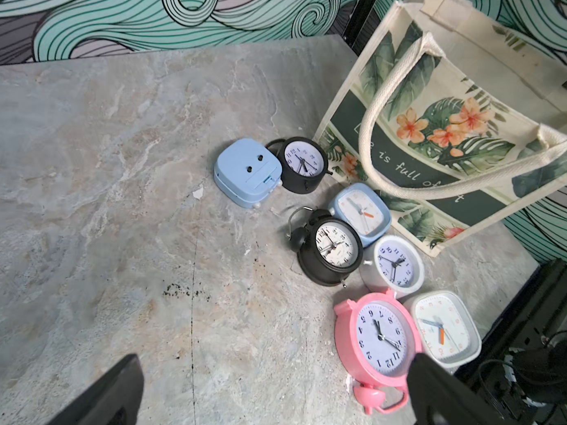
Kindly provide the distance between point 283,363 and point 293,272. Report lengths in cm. 11.0
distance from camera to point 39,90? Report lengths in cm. 40.9
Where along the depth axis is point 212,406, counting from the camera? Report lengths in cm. 30.4
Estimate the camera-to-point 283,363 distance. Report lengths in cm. 34.6
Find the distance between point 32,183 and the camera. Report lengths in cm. 34.7
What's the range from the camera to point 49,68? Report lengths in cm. 43.0
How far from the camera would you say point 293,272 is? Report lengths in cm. 40.4
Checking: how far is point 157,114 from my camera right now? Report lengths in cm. 45.7
